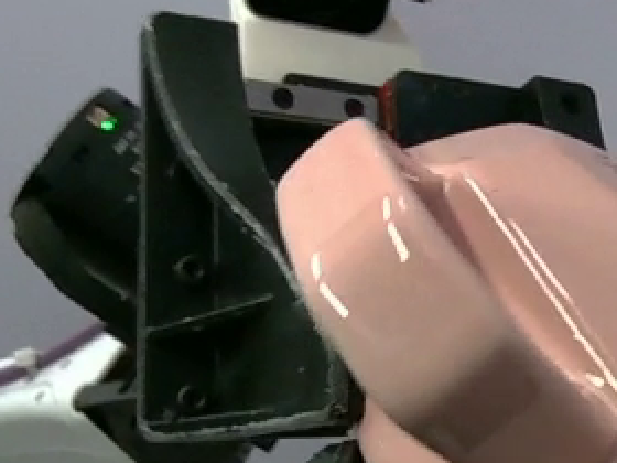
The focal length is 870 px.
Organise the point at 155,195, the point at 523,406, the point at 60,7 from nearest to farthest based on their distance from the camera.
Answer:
the point at 523,406 < the point at 155,195 < the point at 60,7

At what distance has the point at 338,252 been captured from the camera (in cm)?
9.6

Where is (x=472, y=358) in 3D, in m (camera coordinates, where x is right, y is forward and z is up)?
(0.017, 0.090, -0.013)

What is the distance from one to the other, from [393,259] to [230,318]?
103 millimetres

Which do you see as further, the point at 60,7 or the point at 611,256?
the point at 60,7

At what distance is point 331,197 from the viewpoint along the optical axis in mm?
102

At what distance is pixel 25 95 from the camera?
2.249 feet

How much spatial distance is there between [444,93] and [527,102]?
24 millimetres

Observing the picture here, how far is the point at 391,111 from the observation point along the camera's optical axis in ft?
0.78

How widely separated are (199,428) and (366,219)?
0.10 meters

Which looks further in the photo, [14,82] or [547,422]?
[14,82]

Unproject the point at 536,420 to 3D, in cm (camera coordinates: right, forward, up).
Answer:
(2.5, 9.3, -2.1)

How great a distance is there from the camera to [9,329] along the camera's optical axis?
758 millimetres

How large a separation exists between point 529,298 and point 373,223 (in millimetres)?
28

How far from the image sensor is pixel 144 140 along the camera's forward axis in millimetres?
210

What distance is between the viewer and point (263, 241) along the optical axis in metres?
0.17

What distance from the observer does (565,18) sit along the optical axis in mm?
654

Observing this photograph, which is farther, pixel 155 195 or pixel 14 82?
pixel 14 82

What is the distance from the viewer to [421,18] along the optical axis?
2.169 ft

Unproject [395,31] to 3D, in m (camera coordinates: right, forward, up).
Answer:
(0.026, 0.261, 0.058)

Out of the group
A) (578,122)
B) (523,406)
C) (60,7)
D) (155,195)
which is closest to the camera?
(523,406)

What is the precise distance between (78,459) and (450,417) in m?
0.36

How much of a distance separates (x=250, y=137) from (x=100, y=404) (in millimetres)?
226
